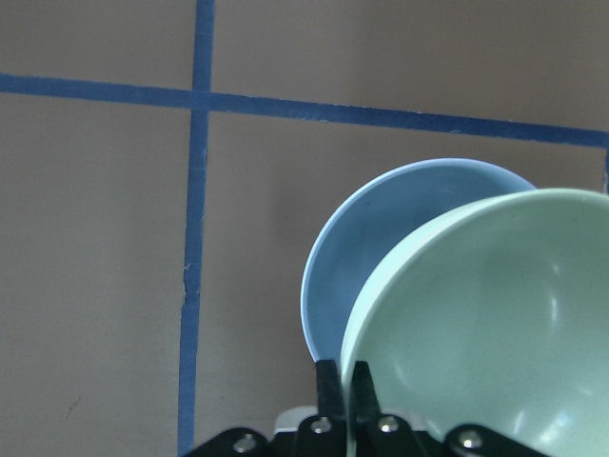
**Question:** What lateral offset separates the green bowl at 485,325 from the gripper's fingertips?
[A] 6.3 cm right
[B] 6.3 cm left
**Answer:** [A] 6.3 cm right

**Question:** Looking down the gripper's axis, how far ahead of the tips is the blue bowl at 381,243?
[A] 8.8 cm
[B] 55.8 cm
[C] 30.2 cm
[D] 16.3 cm
**Answer:** [A] 8.8 cm

**Question:** How far does the TCP still need to travel forward to reach the level of the green bowl at 485,325?
[A] 2.8 cm
[B] 5.2 cm
[C] 17.7 cm
[D] 9.6 cm
**Answer:** [A] 2.8 cm

**Question:** The blue bowl at 381,243 relative to the end effector axis, up/down, as seen from the wrist camera?
[A] 4.1 cm down
[B] 4.1 cm up
**Answer:** [B] 4.1 cm up

**Question:** Is the blue bowl at 381,243 sitting left or right of the fingertips?
[A] right
[B] left
**Answer:** [A] right

**Question:** Vertical misalignment, gripper frame, to the green bowl at 485,325: how much and which way?
**Answer:** 1.4 cm up.

